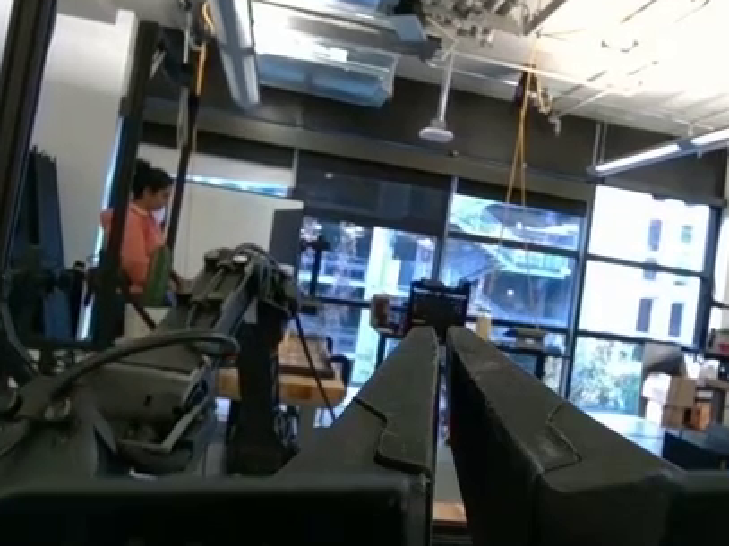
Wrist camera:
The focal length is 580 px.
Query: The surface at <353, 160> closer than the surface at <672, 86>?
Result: No.
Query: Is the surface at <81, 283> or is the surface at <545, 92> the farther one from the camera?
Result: The surface at <545, 92>, by depth.
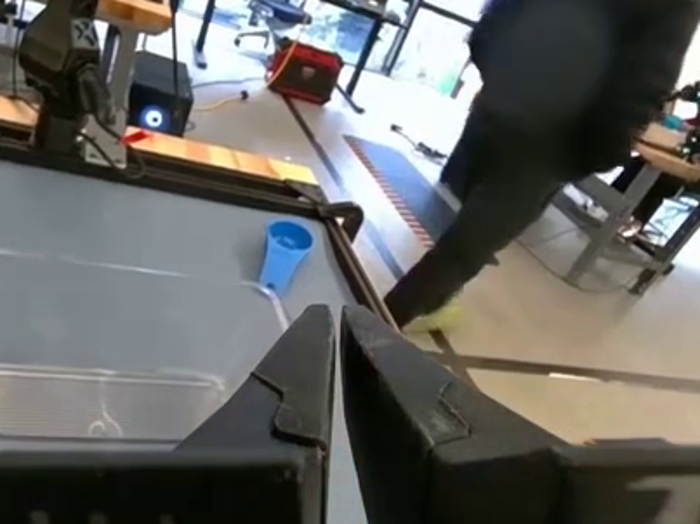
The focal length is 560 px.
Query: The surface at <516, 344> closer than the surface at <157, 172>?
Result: No.
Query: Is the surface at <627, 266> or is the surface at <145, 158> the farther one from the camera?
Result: The surface at <627, 266>, by depth.
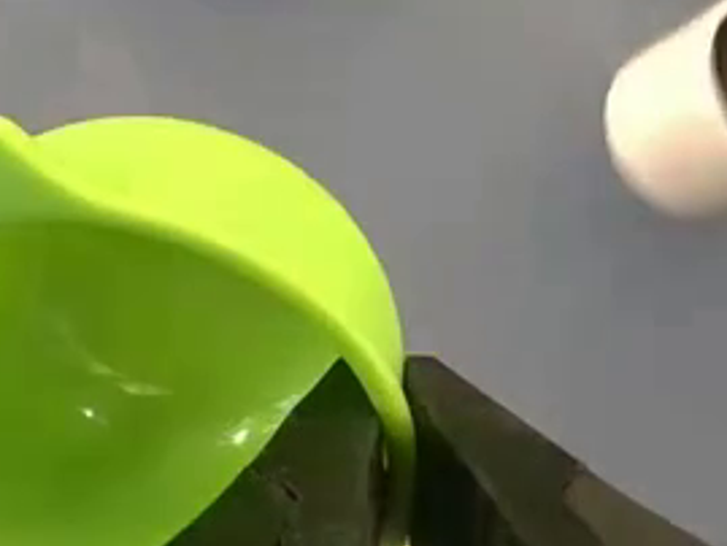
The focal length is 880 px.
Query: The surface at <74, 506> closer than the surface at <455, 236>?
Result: Yes.
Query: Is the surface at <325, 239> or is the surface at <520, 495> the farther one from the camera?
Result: The surface at <325, 239>, by depth.
